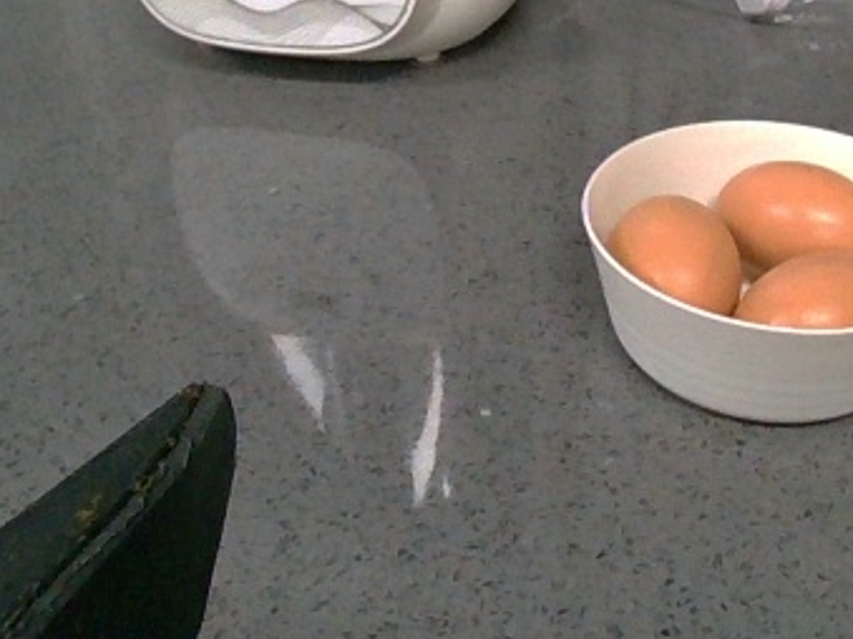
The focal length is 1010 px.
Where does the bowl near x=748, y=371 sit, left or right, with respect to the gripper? Right, judging by the image.
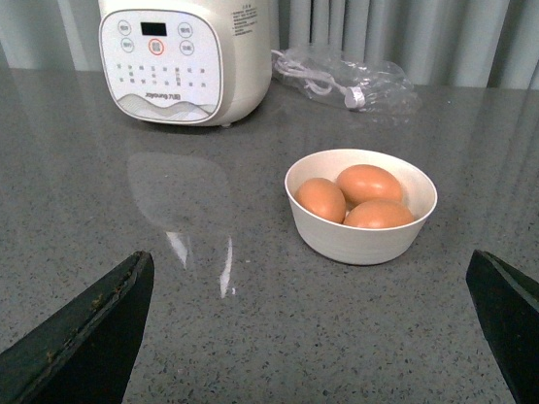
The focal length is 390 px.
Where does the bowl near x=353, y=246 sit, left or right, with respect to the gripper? Right, judging by the image.
